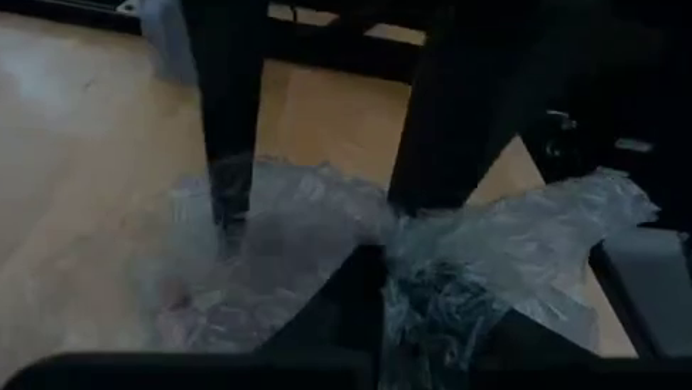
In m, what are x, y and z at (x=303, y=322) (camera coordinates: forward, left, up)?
(0.065, 0.006, -0.018)

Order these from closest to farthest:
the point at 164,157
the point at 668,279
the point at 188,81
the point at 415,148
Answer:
1. the point at 415,148
2. the point at 164,157
3. the point at 188,81
4. the point at 668,279

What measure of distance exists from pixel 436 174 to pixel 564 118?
531mm

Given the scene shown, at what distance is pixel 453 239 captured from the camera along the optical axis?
10.6 cm

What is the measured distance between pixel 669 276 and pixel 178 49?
169.8 cm

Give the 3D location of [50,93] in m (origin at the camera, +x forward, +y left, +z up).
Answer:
(0.379, 0.248, 0.085)

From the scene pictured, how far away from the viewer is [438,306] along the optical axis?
72 mm

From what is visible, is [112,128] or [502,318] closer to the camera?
[502,318]

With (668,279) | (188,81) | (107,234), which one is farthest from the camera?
(668,279)

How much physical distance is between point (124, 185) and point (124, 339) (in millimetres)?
121

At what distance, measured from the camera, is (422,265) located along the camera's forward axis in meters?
0.088

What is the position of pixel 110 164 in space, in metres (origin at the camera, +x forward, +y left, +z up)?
(0.328, 0.169, 0.022)

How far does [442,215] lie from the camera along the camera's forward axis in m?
0.111

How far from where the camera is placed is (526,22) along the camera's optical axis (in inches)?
3.56

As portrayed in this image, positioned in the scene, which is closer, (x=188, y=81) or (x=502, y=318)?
(x=502, y=318)

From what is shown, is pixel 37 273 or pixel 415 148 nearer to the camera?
pixel 415 148

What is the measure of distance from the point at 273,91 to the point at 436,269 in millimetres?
395

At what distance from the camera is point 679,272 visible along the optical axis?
5.070 ft

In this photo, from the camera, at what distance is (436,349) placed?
72 mm

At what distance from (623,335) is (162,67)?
0.426 meters

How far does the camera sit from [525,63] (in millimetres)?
96

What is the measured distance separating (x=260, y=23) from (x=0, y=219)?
267 millimetres

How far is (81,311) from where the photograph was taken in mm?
239
